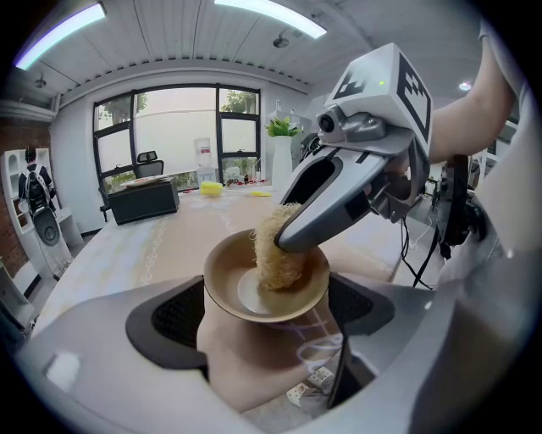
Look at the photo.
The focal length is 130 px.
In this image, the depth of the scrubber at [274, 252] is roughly 12 centimeters.
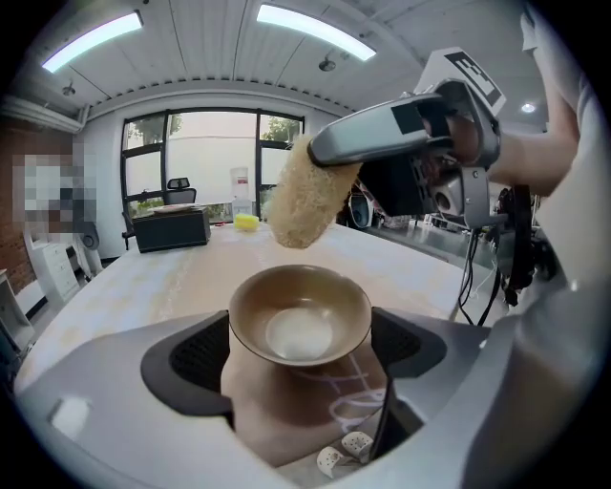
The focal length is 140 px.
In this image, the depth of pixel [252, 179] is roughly 258 centimeters.
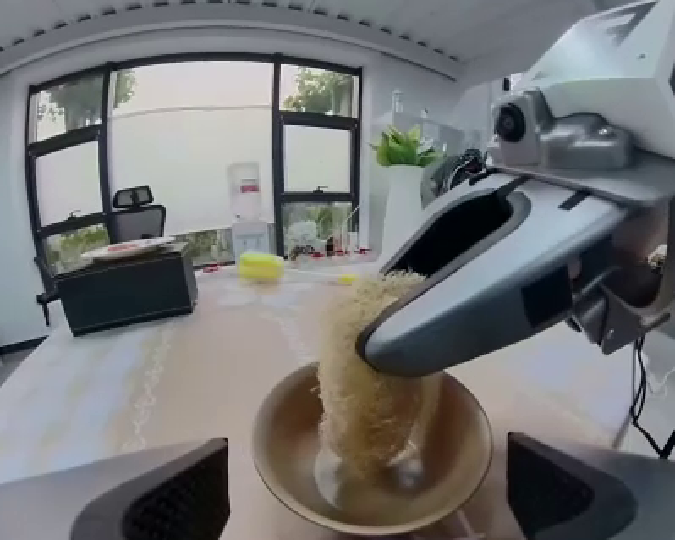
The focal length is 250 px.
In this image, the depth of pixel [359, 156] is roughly 297 centimeters.
